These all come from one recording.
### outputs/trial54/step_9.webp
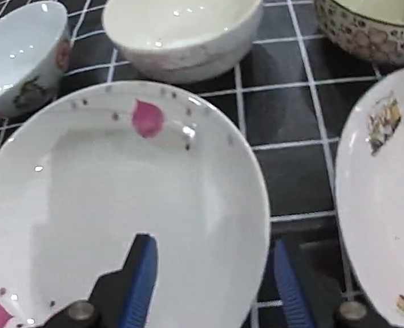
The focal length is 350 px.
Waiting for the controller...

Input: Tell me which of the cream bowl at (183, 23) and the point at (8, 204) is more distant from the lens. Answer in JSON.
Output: {"estimate": "cream bowl at (183, 23)"}
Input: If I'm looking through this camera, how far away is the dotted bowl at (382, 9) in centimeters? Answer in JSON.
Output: {"estimate_cm": 21.7}
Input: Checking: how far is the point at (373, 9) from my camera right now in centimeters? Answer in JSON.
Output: {"estimate_cm": 21.9}
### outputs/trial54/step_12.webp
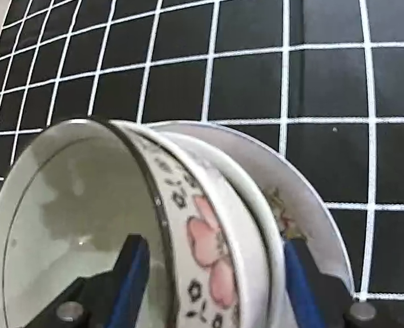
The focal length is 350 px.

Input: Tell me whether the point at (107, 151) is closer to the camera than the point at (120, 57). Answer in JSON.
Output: {"estimate": true}
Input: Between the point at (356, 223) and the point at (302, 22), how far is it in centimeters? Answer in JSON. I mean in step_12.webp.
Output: {"estimate_cm": 11.8}
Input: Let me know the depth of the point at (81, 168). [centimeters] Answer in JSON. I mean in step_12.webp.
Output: {"estimate_cm": 11.9}
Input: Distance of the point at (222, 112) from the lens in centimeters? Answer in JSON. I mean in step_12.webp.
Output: {"estimate_cm": 20.1}
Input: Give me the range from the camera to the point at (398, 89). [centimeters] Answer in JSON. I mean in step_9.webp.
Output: {"estimate_cm": 16.7}
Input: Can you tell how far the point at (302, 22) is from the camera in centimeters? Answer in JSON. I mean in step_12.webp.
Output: {"estimate_cm": 18.8}
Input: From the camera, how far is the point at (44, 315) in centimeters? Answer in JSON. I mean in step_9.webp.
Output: {"estimate_cm": 16.7}
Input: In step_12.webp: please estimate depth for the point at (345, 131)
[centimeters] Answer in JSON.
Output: {"estimate_cm": 16.8}
